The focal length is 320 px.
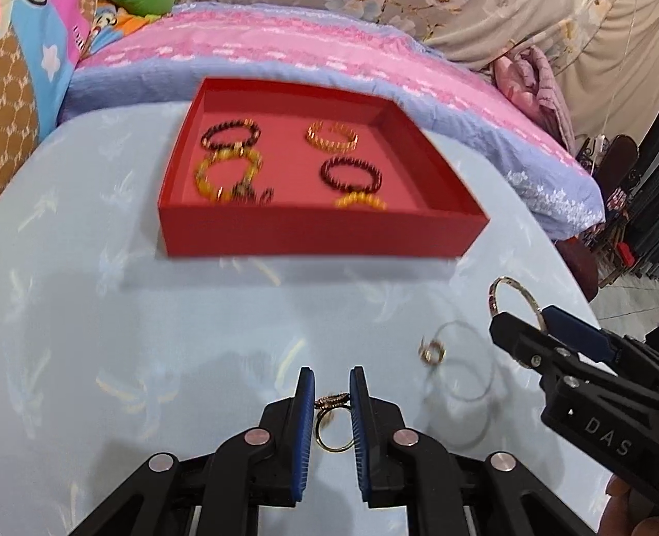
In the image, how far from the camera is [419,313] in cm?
22.0

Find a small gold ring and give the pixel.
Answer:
(332, 426)

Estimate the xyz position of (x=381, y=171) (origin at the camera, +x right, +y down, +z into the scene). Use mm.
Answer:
(55, -104, 328)

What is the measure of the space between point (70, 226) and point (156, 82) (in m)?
0.286

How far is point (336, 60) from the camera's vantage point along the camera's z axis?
506 millimetres

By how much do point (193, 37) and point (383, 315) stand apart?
2.056 ft

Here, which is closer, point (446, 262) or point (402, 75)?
point (446, 262)

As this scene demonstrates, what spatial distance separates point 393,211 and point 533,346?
0.121m

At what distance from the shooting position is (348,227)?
0.208m

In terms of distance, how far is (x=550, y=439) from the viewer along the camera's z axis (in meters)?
0.176

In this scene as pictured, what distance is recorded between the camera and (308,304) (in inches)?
7.98

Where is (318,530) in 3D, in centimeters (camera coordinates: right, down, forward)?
(-0.6, 13.0, 11.9)

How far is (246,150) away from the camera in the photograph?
0.285 meters

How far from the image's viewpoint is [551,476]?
0.155 metres

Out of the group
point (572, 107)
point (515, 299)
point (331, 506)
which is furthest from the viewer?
point (572, 107)

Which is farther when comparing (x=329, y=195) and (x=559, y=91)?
(x=559, y=91)

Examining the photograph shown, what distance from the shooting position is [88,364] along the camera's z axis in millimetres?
138

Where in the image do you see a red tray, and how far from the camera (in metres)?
[310, 236], 0.208 metres

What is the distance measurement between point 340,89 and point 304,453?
0.388m
